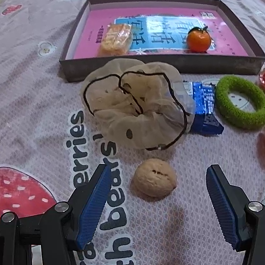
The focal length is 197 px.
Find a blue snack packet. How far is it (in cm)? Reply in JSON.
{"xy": [204, 110], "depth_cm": 18.9}
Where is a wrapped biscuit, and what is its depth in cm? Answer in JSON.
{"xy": [115, 38], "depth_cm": 25.7}
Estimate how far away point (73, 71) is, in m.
0.237
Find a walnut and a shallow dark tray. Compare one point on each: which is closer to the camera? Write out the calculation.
Walnut: pixel (153, 178), depth ≈ 14.5 cm
Shallow dark tray: pixel (227, 64), depth ≈ 26.2 cm
Compare the depths: 14.5 < 26.2
Closer to the camera: walnut
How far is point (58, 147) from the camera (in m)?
0.184
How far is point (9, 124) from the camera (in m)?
0.185
